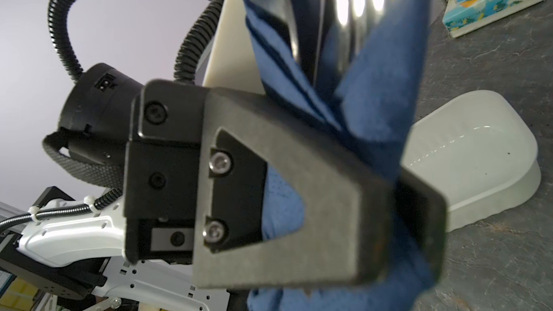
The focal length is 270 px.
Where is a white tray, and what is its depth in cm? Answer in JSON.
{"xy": [470, 151], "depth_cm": 41.8}
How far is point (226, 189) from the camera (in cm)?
8.7
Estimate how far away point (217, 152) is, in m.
0.086
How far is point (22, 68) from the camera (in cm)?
54.8
